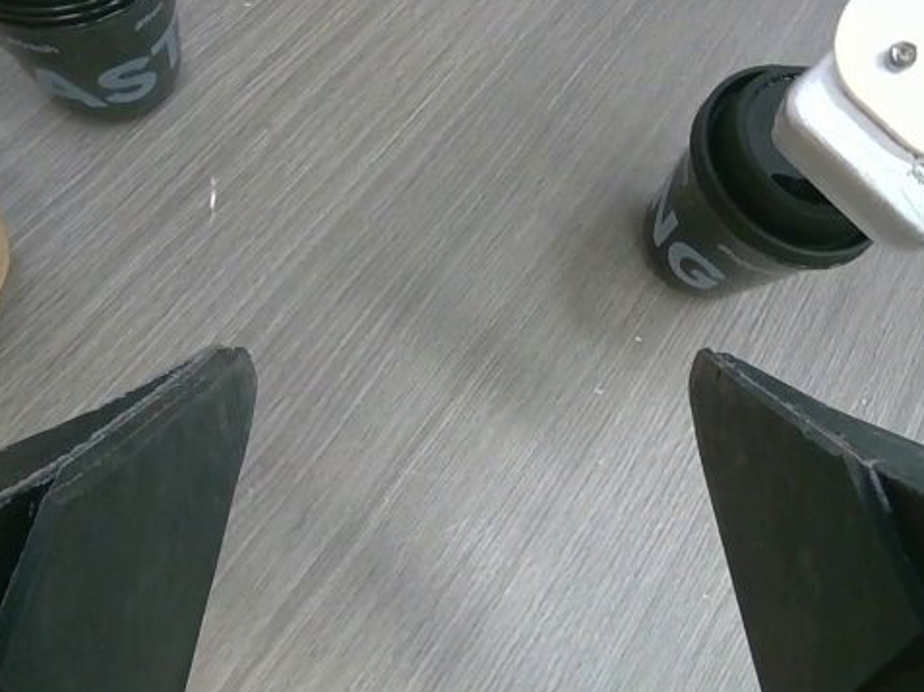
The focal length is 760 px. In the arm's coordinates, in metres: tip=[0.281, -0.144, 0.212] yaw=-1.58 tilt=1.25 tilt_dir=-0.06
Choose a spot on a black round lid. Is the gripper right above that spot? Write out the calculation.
Black round lid: at (764, 183)
Where the gripper would land: (400, 478)
Error right in the image ≈ 0.125 m
Error up in the image ≈ 0.098 m
Image right, in the arm's axes = (cos(yaw), sin(yaw)) = (cos(-1.58), sin(-1.58)) = (-0.009, -1.000)
Image up, in the arm's axes = (-sin(yaw), cos(yaw)) = (1.000, -0.009)
Move = error right × image right + error up × image up = 0.125 × (-0.009, -1.000) + 0.098 × (1.000, -0.009) = (0.097, -0.126) m
Target = tip + move = (0.281, -0.144) + (0.097, -0.126) = (0.378, -0.270) m
Distance to move = √(0.097² + (-0.126)²) = 0.159 m
Lined up (within 0.02 m)? 0.159 ≥ 0.02, so no
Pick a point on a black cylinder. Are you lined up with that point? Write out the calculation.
Black cylinder: at (739, 221)
Where the gripper would land: (400, 478)
Error right in the image ≈ 0.121 m
Error up in the image ≈ 0.088 m
Image right, in the arm's axes = (cos(yaw), sin(yaw)) = (cos(-1.58), sin(-1.58)) = (-0.009, -1.000)
Image up, in the arm's axes = (-sin(yaw), cos(yaw)) = (1.000, -0.009)
Move = error right × image right + error up × image up = 0.121 × (-0.009, -1.000) + 0.088 × (1.000, -0.009) = (0.087, -0.122) m
Target = tip + move = (0.281, -0.144) + (0.087, -0.122) = (0.368, -0.266) m
Distance to move = √(0.087² + (-0.122)²) = 0.150 m
Lined up (within 0.02 m)? 0.150 ≥ 0.02, so no
